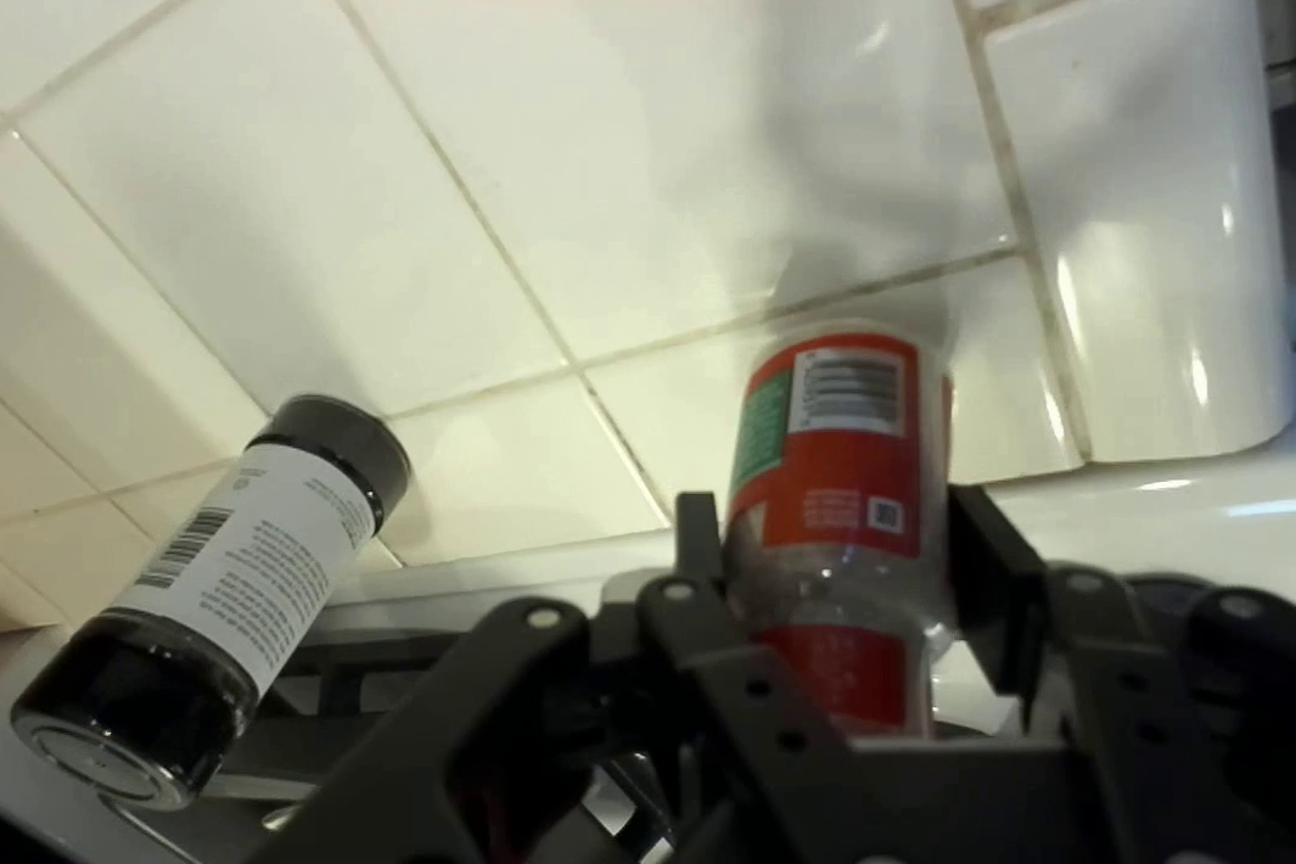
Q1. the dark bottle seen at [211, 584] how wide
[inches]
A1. 1.6 inches

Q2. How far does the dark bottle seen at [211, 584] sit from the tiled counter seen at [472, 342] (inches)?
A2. 3.4 inches

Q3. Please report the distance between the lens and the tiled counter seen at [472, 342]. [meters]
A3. 0.238 meters

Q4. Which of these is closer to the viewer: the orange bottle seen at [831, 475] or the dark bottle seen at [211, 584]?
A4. the orange bottle

